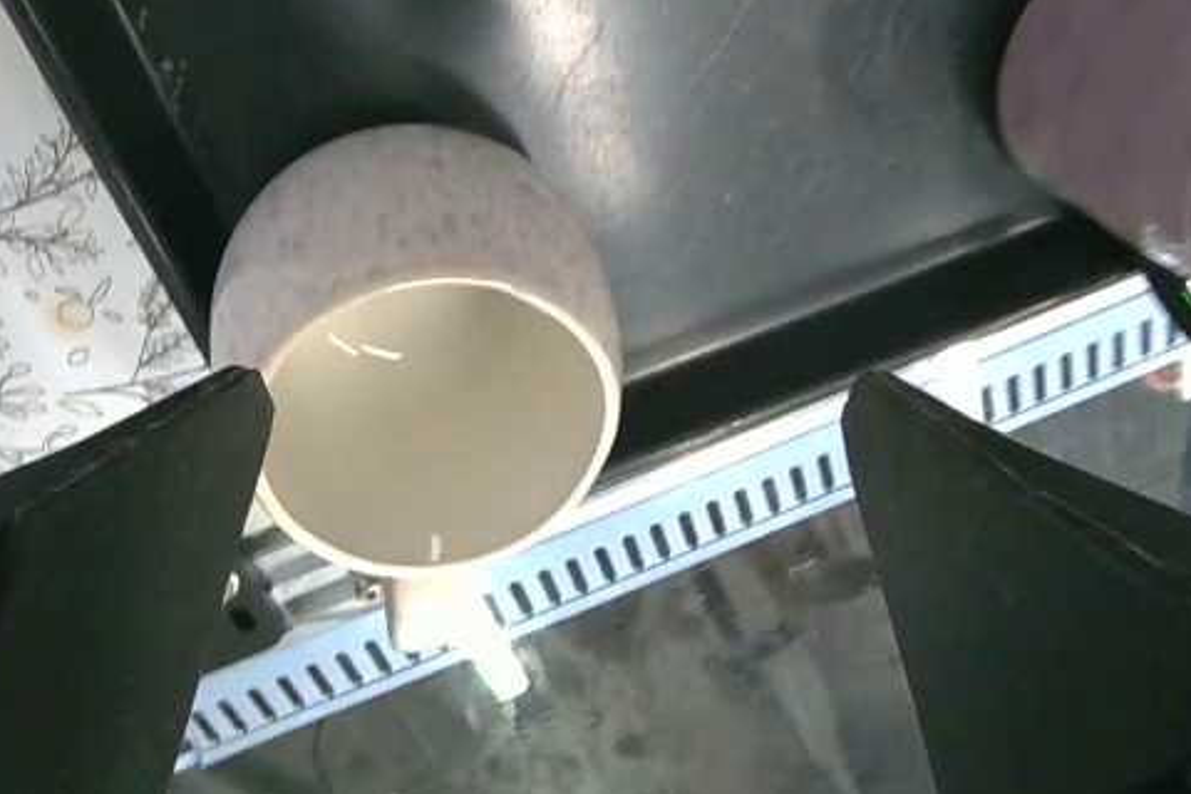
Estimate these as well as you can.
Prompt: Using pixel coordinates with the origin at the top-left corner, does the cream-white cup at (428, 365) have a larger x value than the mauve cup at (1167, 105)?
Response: no

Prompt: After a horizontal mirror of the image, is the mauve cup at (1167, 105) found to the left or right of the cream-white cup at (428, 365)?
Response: left

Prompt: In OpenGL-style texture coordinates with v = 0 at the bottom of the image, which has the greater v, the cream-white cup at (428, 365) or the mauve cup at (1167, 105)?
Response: the mauve cup

